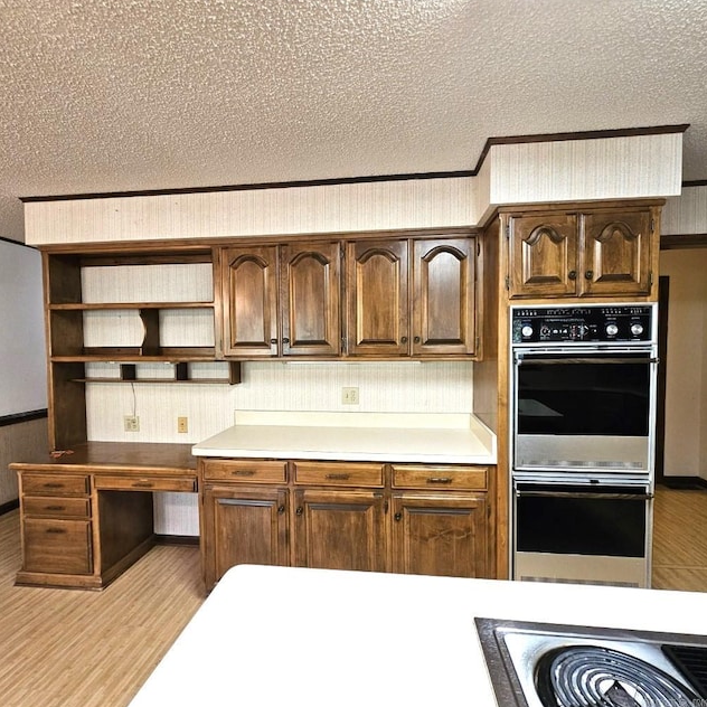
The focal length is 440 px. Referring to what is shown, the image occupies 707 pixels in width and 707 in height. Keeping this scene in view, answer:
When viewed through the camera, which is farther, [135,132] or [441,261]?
[441,261]

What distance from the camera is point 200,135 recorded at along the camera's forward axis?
199cm

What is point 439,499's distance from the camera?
7.41 ft

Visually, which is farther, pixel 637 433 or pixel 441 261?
pixel 441 261

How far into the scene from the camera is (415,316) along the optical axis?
8.31 ft

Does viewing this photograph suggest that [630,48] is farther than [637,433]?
No

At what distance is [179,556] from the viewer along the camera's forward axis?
9.95 ft

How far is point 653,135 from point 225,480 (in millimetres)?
2689

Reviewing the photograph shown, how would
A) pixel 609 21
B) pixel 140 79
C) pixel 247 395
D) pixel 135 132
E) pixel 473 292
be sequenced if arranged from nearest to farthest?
pixel 609 21 → pixel 140 79 → pixel 135 132 → pixel 473 292 → pixel 247 395

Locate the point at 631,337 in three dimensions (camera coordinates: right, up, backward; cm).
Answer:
(129, 8, -203)

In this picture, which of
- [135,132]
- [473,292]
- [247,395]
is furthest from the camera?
[247,395]

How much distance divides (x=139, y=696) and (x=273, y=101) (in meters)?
1.83

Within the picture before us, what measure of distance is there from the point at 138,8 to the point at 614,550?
9.16 feet

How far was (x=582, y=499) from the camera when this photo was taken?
6.82 ft

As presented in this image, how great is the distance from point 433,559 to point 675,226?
241 cm

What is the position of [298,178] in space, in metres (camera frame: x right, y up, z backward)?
(-0.31, 1.00, -2.49)

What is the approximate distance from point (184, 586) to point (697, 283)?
5.08 meters

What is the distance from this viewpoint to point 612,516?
208cm

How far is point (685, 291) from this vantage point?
4247 millimetres

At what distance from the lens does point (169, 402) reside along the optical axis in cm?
310

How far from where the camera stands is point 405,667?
75 cm

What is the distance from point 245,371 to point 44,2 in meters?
2.14

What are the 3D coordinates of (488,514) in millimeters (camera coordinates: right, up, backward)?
(686, -817, -2226)
